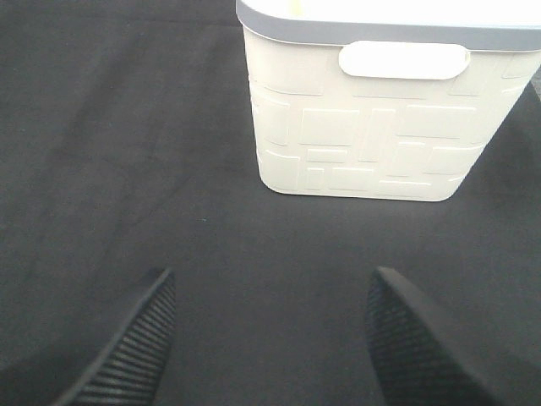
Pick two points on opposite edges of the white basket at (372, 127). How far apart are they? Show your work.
Real size ≈ 21.7 cm
Edge pixels: (251, 101), (516, 101)
Size in pixels = 516 - 251 = 265 px
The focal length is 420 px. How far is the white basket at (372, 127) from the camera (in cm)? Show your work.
Distance = focal length × real size / size in pixels = 420 × 21.7 / 265 = 34.4 cm
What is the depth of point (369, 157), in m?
0.398
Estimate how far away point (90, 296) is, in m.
0.373
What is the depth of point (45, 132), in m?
0.499
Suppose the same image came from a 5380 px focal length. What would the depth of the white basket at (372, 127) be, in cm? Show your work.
Distance = focal length × real size / size in pixels = 5380 × 21.7 / 265 = 440.6 cm
